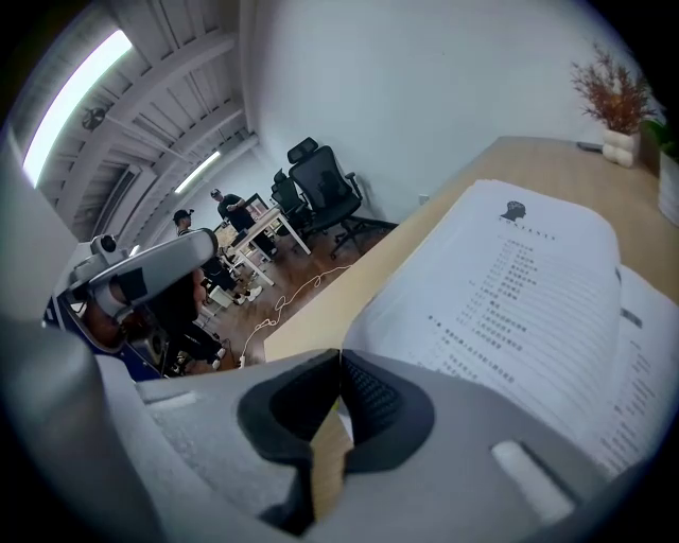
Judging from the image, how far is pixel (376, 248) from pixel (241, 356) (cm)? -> 210.4 cm
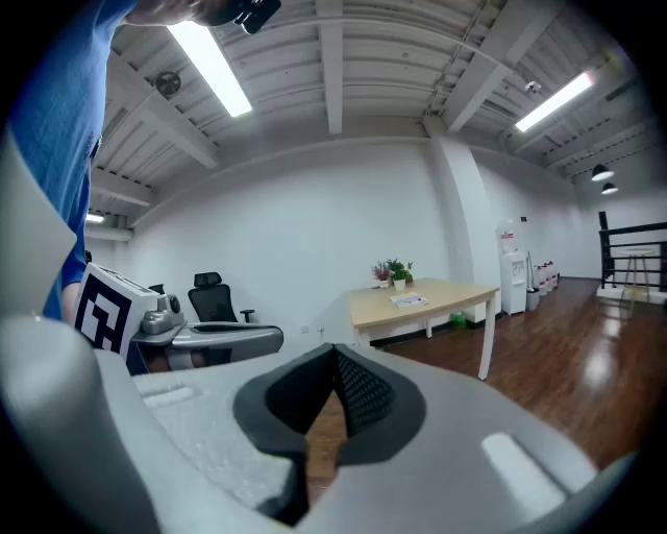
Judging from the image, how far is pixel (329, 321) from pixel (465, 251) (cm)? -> 187.2 cm
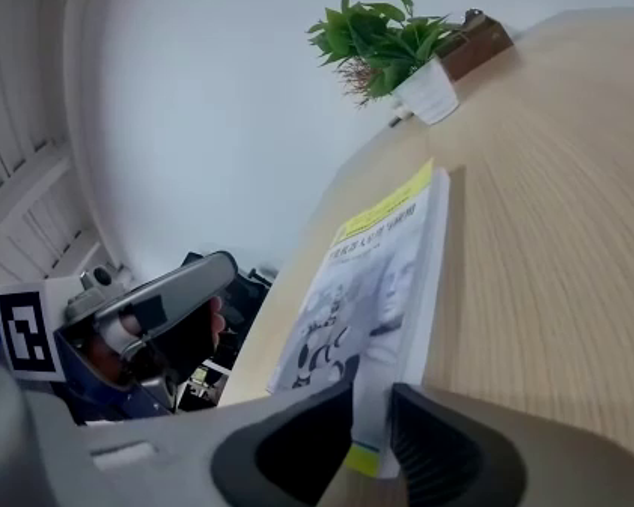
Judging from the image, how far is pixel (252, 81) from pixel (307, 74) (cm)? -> 25.0 cm
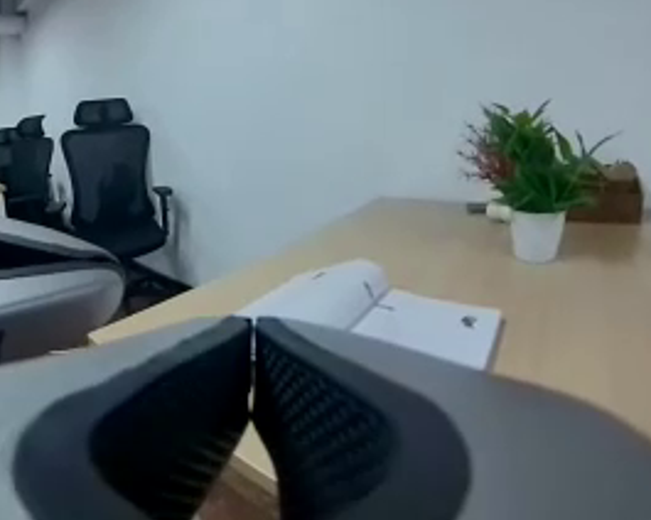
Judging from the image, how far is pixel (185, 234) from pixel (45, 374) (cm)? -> 207.4 cm
